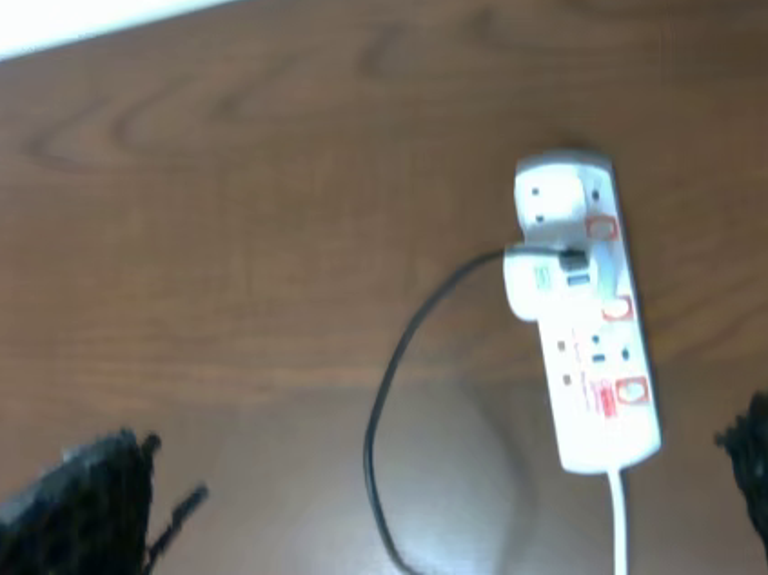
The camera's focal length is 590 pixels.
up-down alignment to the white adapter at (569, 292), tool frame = down by 0.11 m
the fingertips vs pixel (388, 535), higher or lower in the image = higher
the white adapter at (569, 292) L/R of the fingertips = right
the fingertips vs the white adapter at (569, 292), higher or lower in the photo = lower
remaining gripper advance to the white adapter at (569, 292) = 0.25 m
